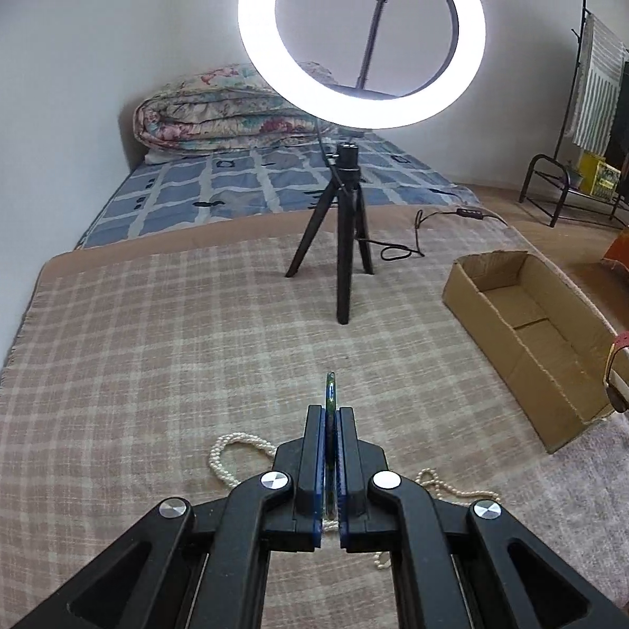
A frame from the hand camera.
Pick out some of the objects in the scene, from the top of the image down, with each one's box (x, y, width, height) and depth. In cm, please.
1. floral blanket: [134, 62, 201, 92], 85.7 cm
2. blue bed: [77, 134, 402, 114], 70.7 cm
3. black tripod: [286, 143, 88, 182], 32.6 cm
4. brown cardboard box: [443, 251, 171, 202], 36.7 cm

